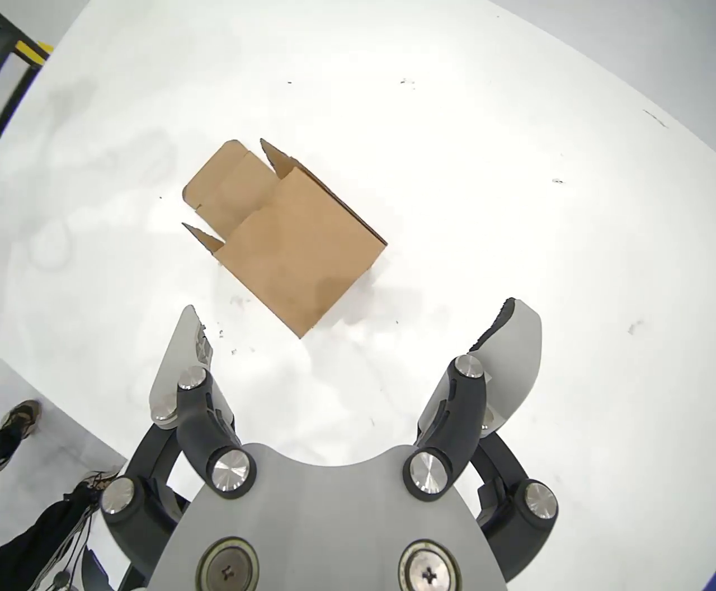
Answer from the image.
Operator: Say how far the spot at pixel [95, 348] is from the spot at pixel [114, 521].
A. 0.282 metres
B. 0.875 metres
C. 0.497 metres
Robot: A.
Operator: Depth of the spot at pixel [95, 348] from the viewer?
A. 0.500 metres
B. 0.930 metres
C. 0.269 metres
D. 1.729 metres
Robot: C.
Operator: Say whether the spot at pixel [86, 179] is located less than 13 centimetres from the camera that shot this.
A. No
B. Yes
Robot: A.
